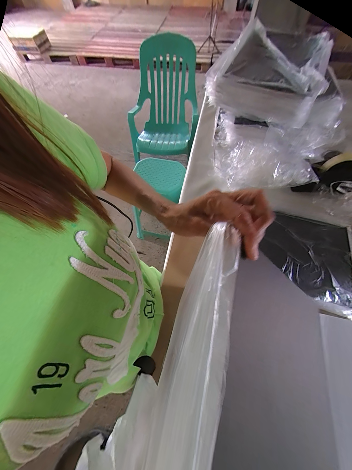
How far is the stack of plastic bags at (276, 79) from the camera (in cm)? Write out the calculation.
Edge pixels: (214, 63), (328, 87)
Actual size ≈ 37.3 cm
Size in pixels = sqrt((328 - 214)^2 + (87 - 63)^2) = 116 px
Focal length ≈ 170 px
Depth = focal length * actual size / size in pixels = 170 * 37.3 / 116 = 54.7 cm
